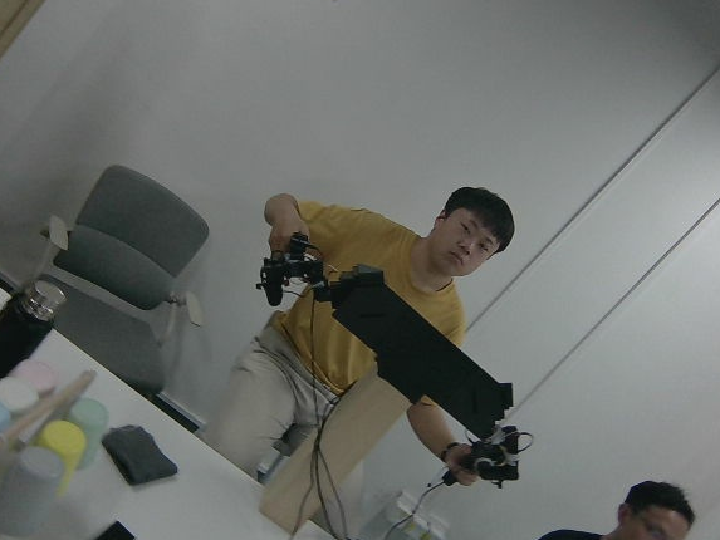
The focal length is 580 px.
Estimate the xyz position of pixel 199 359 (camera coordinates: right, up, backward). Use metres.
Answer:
(-0.706, -0.395, -2.588)

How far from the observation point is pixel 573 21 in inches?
92.70

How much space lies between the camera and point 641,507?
1.43 m

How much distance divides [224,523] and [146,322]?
151.0 cm

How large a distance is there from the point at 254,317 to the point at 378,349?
147.3 centimetres

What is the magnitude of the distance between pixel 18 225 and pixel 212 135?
91.1cm

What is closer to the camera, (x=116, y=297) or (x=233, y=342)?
(x=116, y=297)

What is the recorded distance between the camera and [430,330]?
3.836ft

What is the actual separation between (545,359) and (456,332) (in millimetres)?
1111

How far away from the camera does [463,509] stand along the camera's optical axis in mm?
2692

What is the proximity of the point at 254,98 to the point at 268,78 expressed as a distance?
0.326 ft

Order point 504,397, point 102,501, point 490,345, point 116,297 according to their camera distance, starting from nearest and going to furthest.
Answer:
point 102,501
point 504,397
point 116,297
point 490,345

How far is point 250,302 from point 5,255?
41.30 inches

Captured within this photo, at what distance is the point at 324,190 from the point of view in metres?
2.46

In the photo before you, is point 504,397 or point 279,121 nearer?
point 504,397

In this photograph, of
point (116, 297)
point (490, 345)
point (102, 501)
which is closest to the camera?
point (102, 501)

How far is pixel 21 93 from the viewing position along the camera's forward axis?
2.41 meters

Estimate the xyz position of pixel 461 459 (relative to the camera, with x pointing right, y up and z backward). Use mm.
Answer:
(238, -442, -1365)

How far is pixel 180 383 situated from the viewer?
260.5 centimetres

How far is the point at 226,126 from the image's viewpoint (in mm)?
2425

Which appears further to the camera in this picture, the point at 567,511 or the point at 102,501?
the point at 567,511

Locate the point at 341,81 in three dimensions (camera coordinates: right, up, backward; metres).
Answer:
(-0.077, 0.777, -2.394)

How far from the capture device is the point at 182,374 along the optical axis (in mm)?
2598
